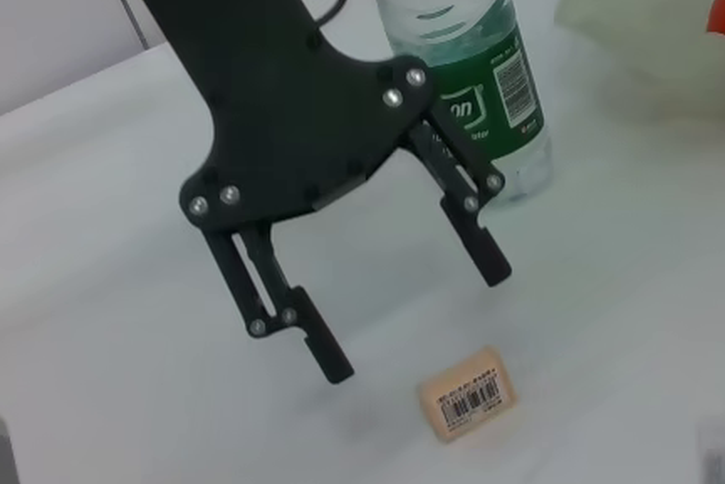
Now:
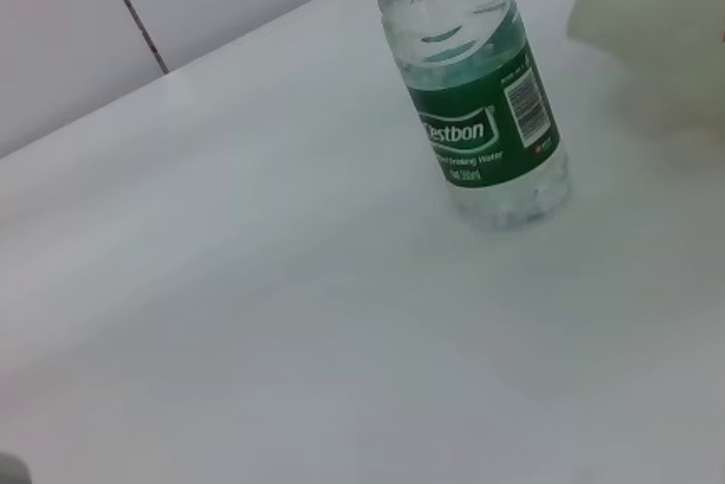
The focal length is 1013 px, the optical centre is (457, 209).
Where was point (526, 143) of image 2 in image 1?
[512, 123]
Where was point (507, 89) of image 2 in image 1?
[496, 70]
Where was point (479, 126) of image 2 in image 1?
[467, 105]
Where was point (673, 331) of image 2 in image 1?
[650, 307]
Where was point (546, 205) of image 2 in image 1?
[527, 187]
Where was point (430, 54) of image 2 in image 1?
[422, 31]
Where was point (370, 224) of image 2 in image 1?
[353, 199]
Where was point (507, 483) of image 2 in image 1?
[486, 445]
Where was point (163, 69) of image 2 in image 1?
[144, 45]
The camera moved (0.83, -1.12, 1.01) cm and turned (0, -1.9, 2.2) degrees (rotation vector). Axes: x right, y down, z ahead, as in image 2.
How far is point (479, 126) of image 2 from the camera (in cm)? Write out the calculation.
Same point in image 1: (467, 105)
Lens distortion: small
With the camera's turn undone = (467, 105) rotated by (0, 1.9, -2.2) degrees = (497, 104)
Shift in y = 104 - 126 = -22 px
Pixels from centre = 104 - 209 = -105 px
Depth = (focal length * move down - pixels from centre * move ahead) / shift = (1013 * (-1.12) - (-105) * 1.01) / (-22) = (-1134.56 - (-106.05)) / (-22) = -1028.51 / (-22) = 46.8 cm
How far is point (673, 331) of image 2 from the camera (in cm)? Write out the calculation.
Same point in image 1: (650, 307)
Lens distortion: small
With the camera's turn undone = (650, 307) rotated by (0, 1.9, -2.2) degrees = (689, 300)
Shift in y = 300 - 331 = -31 px
Pixels from centre = 300 - 209 = 91 px
Depth = (focal length * move down - pixels from centre * move ahead) / shift = (1013 * (-1.12) - 91 * 1.01) / (-31) = (-1134.56 - 91.91) / (-31) = -1226.47 / (-31) = 39.6 cm
